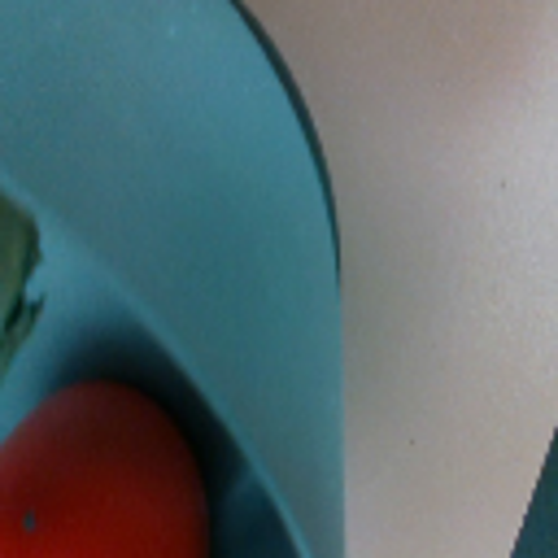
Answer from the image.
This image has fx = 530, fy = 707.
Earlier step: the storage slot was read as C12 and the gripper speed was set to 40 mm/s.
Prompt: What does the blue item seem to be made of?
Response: It seems to be made of smooth plastic.

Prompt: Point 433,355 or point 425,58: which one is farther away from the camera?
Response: My answer is point 433,355.

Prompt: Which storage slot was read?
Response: The storage slot was read as C12.

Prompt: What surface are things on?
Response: A plain, pale, smooth surface

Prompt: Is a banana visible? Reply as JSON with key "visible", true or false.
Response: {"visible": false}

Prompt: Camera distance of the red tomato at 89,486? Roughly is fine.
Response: Around 9 centimetres.

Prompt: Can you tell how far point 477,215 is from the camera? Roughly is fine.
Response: Point 477,215 sits about 9 centimetres away.

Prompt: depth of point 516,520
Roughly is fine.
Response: Somewhere near 12 centimetres.

